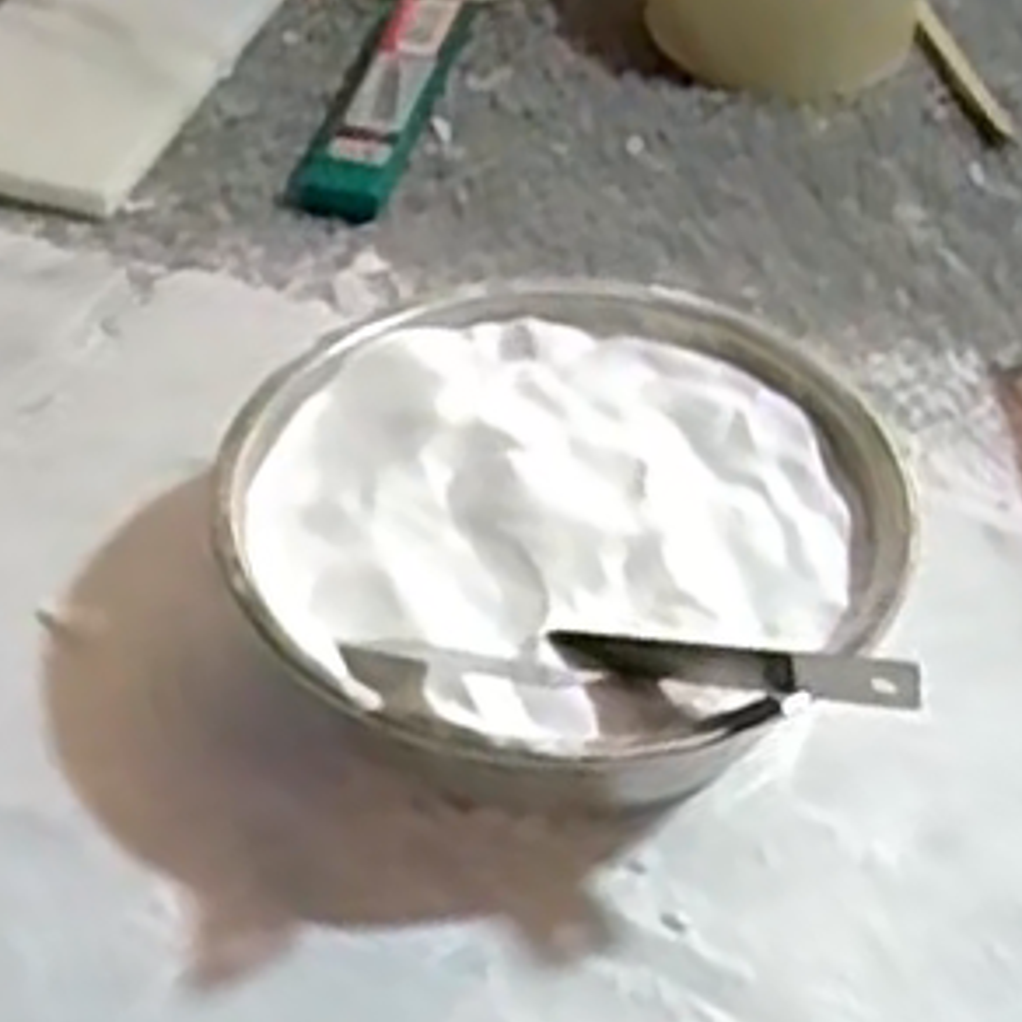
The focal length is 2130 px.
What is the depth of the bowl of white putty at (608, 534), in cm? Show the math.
Opposite edges: (213, 542), (915, 542)
Physical span ≈ 15.8 cm
Span in pixels = 915 - 213 = 702 px
Depth = focal length * physical span / span in pixels = 2130 * 15.8 / 702 = 47.9 cm
